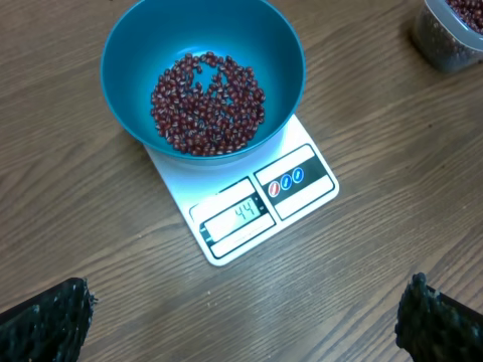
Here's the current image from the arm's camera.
(1) Is the blue bowl near (129, 60) less than 0.5 metres away from the gripper tips or not?
a. Yes
b. No
Solution: a
(2) Depth to the scale near (179, 185), please.
a. 0.199 metres
b. 0.319 metres
Solution: b
(3) The scale near (179, 185) is on the left or the right of the end effector?
a. right
b. left
Solution: b
(4) How much distance separates the camera from the display near (242, 213)?
a. 0.319 metres
b. 0.069 metres
c. 0.683 metres
d. 0.149 metres
Solution: a
